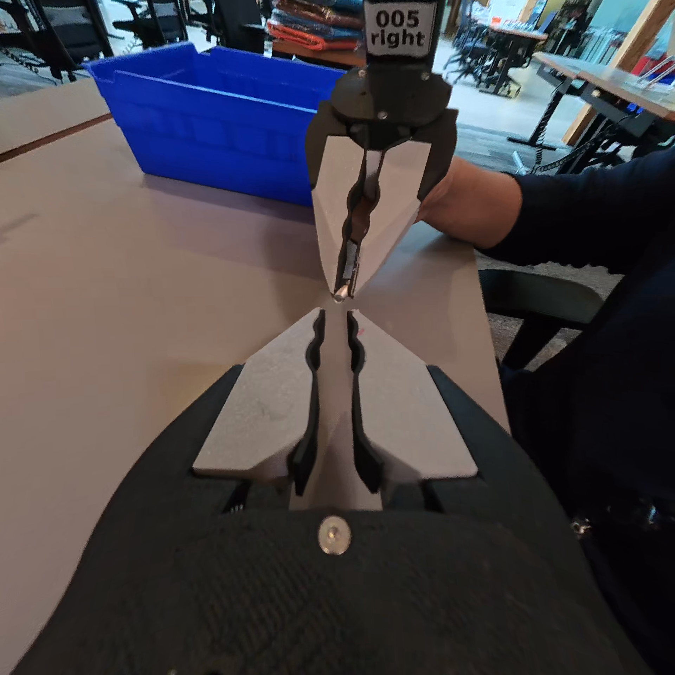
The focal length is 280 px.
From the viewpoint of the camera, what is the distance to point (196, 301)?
242mm

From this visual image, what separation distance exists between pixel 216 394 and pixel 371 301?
0.202 m

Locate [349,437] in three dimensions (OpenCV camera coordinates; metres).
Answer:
(0.008, 0.065, 0.185)

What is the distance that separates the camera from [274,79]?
0.421 meters

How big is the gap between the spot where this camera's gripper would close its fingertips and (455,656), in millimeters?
129

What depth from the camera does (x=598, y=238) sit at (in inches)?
12.60

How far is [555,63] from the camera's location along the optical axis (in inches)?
91.83

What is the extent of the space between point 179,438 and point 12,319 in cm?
24.8

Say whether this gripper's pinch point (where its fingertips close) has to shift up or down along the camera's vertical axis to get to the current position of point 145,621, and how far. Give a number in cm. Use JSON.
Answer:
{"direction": "down", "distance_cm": 5.5}

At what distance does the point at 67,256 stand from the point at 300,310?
0.219 m

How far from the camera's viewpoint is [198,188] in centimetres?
35.8

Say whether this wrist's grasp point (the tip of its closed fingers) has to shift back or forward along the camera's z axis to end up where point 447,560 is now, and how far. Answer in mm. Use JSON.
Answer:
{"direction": "back", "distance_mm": 106}

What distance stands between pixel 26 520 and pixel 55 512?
12 mm

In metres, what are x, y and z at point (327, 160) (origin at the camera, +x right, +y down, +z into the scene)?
(-0.006, -0.106, 0.169)

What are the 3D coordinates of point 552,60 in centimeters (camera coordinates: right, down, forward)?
(182.8, -235.3, 240.7)

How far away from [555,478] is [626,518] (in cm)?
4.9

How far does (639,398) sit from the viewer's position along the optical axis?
22.3 cm

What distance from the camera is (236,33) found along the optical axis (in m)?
1.635

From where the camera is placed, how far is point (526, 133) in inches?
137.40

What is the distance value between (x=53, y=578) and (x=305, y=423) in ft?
0.519

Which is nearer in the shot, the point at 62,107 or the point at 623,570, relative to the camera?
the point at 623,570

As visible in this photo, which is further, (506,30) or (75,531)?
(506,30)

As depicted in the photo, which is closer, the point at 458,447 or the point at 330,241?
the point at 458,447

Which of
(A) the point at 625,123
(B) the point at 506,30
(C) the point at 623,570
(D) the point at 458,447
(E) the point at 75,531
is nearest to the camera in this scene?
(D) the point at 458,447

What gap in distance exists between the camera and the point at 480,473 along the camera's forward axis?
0.209ft

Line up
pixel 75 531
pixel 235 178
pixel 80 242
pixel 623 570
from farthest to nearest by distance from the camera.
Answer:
pixel 235 178 → pixel 80 242 → pixel 623 570 → pixel 75 531

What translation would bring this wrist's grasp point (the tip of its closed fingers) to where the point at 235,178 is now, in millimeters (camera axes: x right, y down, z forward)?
(-125, -180, 193)
